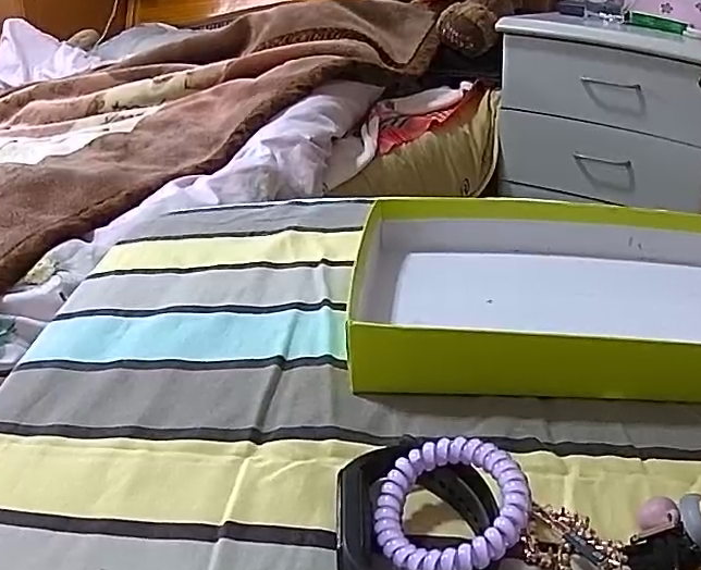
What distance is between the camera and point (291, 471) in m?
0.244

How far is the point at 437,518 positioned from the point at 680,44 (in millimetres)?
1056

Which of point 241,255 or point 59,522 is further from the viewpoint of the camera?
point 241,255

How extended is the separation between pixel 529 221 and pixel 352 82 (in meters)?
0.729

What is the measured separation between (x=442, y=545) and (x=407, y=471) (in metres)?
0.028

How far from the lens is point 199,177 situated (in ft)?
2.439

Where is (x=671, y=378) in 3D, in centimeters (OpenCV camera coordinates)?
(13.6, 3.5, 26.0)

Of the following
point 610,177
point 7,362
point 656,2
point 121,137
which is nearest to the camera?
point 7,362

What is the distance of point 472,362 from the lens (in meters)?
0.270

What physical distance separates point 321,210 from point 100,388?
22.2 centimetres

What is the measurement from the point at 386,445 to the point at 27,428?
0.167m

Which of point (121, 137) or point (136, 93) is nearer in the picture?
point (121, 137)

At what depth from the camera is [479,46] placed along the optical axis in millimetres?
1180

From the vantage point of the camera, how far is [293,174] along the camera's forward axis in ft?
2.588

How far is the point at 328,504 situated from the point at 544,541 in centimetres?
7.7

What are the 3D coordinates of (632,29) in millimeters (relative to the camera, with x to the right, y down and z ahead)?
(485, -494, 1088)

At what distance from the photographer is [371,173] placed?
983 mm

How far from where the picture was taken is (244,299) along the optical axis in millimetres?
368

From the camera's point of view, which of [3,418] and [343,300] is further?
[343,300]

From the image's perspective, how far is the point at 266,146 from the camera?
797 mm

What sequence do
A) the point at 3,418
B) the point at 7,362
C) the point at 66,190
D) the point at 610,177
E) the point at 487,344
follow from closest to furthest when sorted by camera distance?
the point at 487,344
the point at 3,418
the point at 7,362
the point at 66,190
the point at 610,177

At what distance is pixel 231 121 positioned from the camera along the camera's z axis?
0.927 meters

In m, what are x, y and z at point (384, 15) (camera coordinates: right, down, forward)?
(0.055, -0.542, 1.260)
